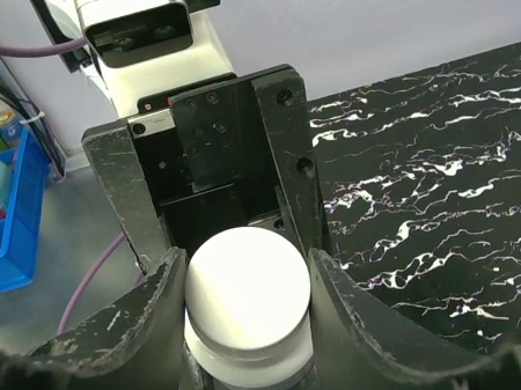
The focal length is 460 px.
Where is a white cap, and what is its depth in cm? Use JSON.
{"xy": [248, 289], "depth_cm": 13.5}
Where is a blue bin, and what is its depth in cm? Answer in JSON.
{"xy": [4, 270], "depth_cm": 61.6}
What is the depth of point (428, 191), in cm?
64.5
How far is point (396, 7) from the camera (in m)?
0.81
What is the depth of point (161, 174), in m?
0.22
